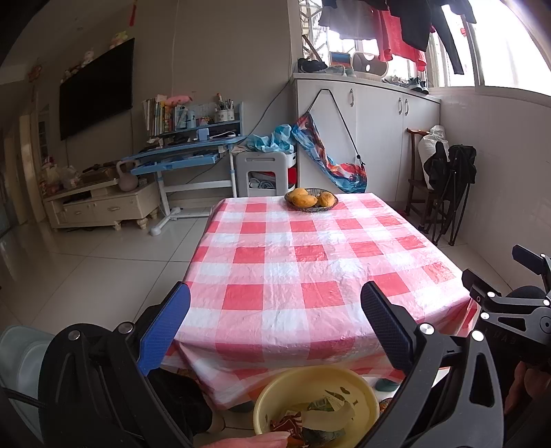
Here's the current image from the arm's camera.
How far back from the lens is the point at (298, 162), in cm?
around 135.8cm
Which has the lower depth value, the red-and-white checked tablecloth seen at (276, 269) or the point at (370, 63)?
the red-and-white checked tablecloth seen at (276, 269)
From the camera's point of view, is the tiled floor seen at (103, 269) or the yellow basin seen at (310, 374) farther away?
the tiled floor
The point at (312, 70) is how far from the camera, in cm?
around 126.8cm
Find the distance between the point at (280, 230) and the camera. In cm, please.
around 46.6cm
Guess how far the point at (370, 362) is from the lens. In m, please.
around 0.328m
